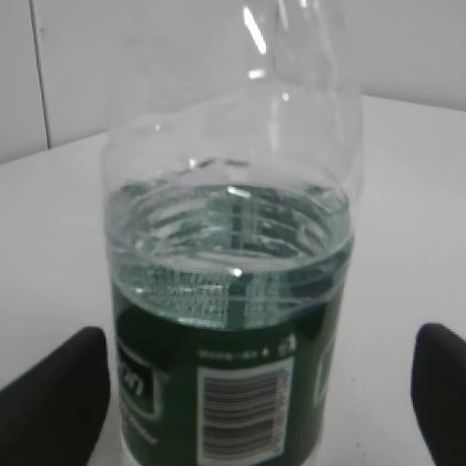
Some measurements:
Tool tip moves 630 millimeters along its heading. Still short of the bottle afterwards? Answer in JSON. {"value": false}
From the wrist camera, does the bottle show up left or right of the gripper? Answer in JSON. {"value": "left"}
